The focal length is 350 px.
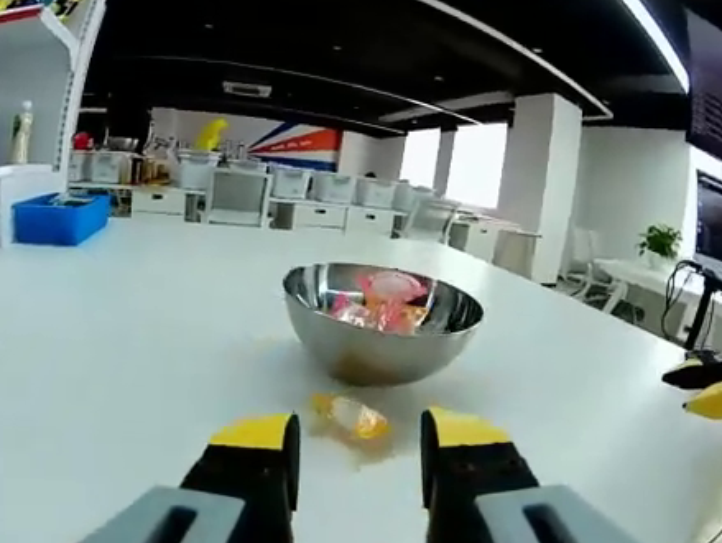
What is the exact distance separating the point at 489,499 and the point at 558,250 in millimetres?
4719

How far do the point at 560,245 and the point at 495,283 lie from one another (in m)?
3.912

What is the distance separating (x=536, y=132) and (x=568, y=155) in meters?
0.514

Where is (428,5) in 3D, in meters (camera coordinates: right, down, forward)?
(0.641, -2.452, 2.485)

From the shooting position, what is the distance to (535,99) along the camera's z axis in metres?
3.733

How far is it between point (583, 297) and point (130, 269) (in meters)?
2.655

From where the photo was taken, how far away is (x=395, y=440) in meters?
0.257

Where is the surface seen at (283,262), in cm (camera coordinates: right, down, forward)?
(-16.7, -1.9, 73.6)

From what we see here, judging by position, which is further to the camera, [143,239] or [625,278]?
[625,278]

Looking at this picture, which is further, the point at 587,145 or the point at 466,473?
the point at 587,145

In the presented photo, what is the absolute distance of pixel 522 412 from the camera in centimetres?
30.5

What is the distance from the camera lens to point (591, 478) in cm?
20.4

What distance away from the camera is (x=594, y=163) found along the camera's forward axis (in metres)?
4.116

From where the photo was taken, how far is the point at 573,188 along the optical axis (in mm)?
3860

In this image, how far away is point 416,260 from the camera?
0.966 metres

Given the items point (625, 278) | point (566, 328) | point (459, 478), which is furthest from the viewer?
point (625, 278)

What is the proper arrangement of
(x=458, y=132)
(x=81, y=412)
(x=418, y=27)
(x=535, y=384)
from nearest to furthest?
(x=81, y=412), (x=535, y=384), (x=418, y=27), (x=458, y=132)

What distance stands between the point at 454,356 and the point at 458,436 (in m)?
0.223

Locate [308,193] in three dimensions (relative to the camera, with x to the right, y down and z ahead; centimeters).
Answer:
(-39.1, -57.7, 250.7)

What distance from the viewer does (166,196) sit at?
204.0 centimetres

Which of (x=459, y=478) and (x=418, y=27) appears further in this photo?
(x=418, y=27)

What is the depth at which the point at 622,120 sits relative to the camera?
3.562m

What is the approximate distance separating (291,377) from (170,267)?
0.384 metres
